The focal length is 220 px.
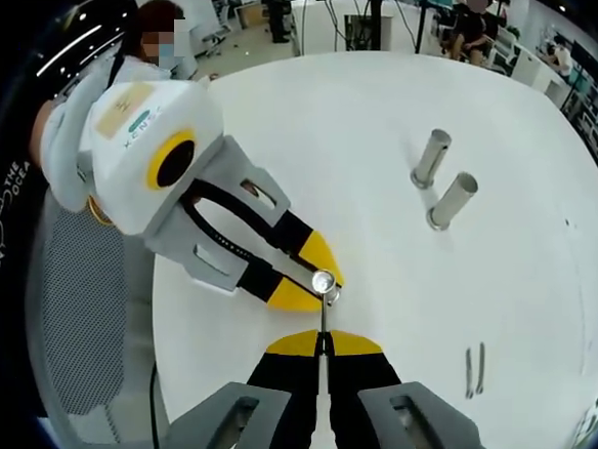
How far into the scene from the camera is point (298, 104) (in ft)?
0.940

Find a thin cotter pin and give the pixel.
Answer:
(323, 314)

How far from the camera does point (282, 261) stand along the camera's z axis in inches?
7.41

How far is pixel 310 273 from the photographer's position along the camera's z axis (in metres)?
0.180

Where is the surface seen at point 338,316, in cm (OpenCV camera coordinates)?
(3.1, 7.3, 16.0)

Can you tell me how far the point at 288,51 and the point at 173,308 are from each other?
2.962 metres

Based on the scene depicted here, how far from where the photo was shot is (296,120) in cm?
26.9

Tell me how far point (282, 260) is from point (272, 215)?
0.067 m

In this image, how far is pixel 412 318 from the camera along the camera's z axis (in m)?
0.148

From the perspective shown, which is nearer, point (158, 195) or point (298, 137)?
point (158, 195)

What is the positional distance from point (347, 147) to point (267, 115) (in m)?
0.134

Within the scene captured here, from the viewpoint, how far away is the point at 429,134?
0.743 feet

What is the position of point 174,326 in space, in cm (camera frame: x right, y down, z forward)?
(-12.9, 10.1, 17.7)

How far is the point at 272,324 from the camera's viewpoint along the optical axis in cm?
16.6

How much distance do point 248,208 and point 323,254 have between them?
56mm

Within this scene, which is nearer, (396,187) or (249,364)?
(249,364)

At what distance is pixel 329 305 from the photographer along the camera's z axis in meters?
0.165

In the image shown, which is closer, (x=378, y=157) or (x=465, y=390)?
(x=465, y=390)
